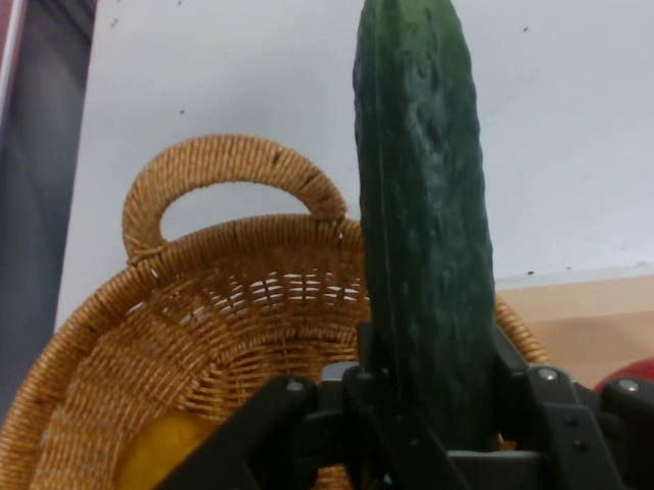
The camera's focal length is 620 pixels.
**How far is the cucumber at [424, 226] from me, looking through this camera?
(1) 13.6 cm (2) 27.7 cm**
1

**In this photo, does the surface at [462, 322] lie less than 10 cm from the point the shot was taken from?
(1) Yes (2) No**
2

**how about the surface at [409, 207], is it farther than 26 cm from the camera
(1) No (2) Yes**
1

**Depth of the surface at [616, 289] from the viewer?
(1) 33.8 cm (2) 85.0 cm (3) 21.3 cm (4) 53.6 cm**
1

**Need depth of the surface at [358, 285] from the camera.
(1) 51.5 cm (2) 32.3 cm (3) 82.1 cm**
2

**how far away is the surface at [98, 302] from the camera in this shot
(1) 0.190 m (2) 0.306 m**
2

